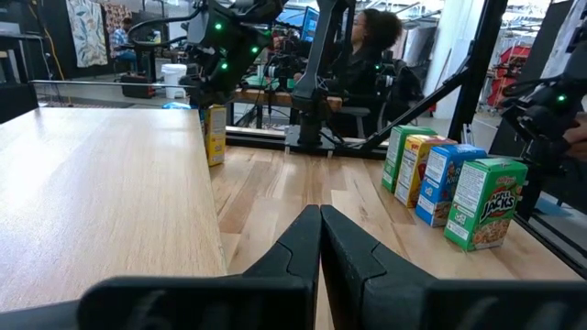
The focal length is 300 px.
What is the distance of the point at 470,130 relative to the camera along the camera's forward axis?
706 mm

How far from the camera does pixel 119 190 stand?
7.72 inches

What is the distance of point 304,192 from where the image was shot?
55.3 cm

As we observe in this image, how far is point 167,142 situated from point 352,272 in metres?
0.27

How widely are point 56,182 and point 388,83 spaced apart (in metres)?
1.75

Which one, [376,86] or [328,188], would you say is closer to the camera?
[328,188]

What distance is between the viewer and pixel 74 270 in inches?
5.01

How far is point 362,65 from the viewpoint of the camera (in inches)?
72.06

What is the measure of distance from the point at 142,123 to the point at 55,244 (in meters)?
0.23

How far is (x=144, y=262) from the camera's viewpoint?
5.37 inches

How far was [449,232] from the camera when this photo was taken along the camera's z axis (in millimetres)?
440

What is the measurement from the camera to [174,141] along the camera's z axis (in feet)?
0.99

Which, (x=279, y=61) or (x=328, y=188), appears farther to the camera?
(x=279, y=61)

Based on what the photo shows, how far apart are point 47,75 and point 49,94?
1.485 feet

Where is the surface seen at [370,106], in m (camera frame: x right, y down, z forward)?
(0.477, -0.389, 1.896)

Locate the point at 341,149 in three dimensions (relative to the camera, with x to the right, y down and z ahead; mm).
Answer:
(117, -45, 754)

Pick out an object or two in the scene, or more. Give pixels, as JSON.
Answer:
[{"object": "person", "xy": [376, 37]}]

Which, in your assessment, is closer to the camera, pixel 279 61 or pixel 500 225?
pixel 500 225
